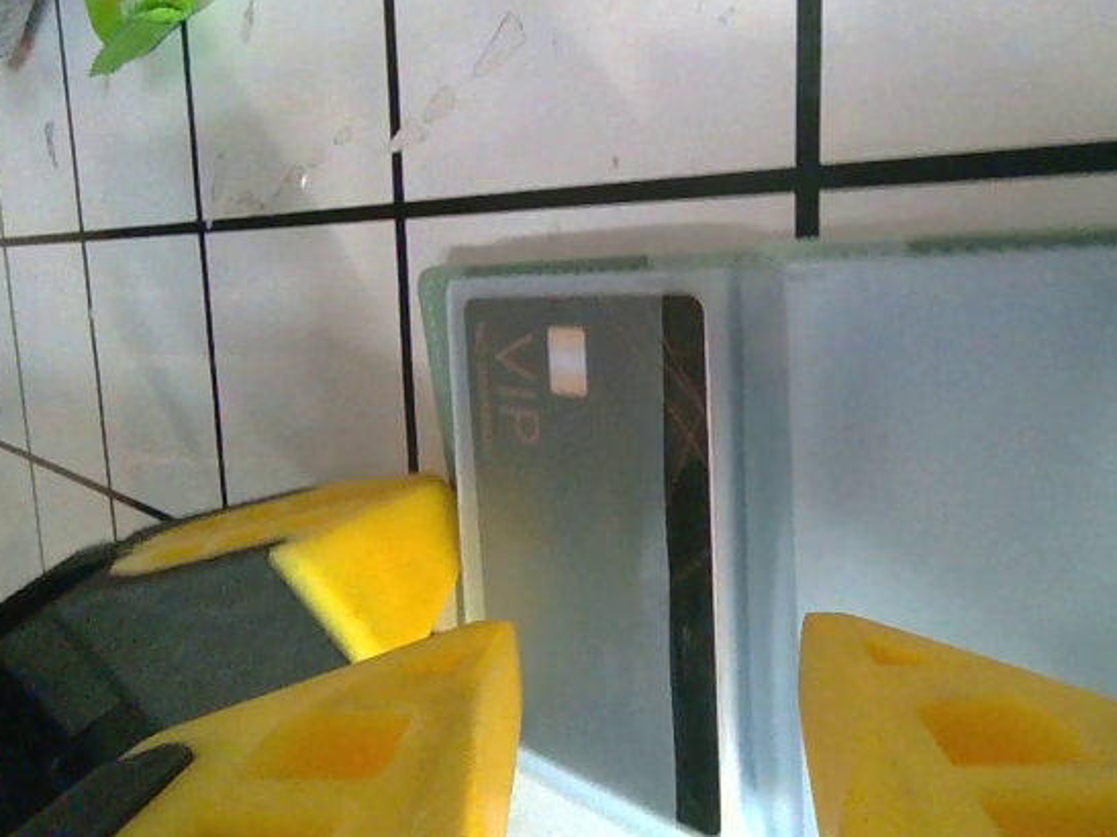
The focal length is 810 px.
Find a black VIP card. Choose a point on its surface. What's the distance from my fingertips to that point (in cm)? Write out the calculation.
Where the fingertips would meet: at (656, 663), depth ≈ 9.3 cm
Black VIP card: at (587, 386), depth ≈ 13.2 cm
Ahead = object depth - fingertip depth = 13.2 - 9.3 = 3.9 cm
Right of the fingertips ≈ -1.0 cm
Down from the fingertips ≈ -3.1 cm
Total distance = √(ahead² + right² + down²) = √(3.9² + (-1.0)² + (-3.1)²) = 5.1 cm
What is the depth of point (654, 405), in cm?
12.4
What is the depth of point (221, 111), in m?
0.225
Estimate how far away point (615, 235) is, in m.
0.142
